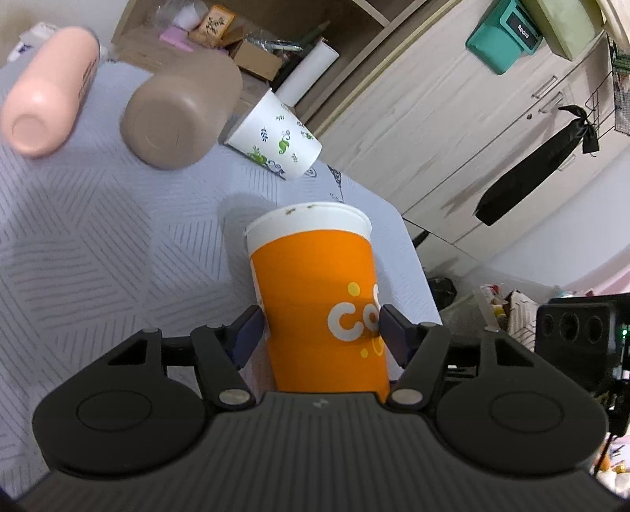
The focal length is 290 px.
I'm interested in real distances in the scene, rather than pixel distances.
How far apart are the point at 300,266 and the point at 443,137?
66.1cm

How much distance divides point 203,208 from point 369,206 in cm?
26.4

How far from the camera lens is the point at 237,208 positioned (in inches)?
9.30

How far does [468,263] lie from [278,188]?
4.099 ft

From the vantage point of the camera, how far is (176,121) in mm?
165

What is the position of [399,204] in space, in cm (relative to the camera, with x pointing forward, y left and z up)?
(83.2, -23.8, 11.5)

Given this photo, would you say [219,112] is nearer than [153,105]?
No

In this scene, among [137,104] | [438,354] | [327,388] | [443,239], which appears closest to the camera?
[438,354]

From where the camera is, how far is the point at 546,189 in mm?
895

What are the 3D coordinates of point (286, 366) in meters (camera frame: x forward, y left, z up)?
(0.139, 0.016, -0.062)

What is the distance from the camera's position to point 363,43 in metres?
0.52

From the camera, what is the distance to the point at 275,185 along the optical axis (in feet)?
0.95

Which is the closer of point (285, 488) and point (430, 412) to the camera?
point (285, 488)

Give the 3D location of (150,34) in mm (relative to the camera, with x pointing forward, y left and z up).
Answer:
(449, 376, 466)

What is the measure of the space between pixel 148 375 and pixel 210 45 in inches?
27.99

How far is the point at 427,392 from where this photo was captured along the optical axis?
6.0cm

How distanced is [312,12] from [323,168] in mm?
597

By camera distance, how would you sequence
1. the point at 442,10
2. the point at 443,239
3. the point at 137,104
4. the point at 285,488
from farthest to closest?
1. the point at 443,239
2. the point at 442,10
3. the point at 137,104
4. the point at 285,488

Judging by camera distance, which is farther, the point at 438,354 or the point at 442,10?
the point at 442,10

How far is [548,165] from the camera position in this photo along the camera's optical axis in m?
0.60

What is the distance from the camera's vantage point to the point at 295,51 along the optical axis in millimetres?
657

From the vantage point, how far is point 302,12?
626mm

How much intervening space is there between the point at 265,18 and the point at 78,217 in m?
0.78
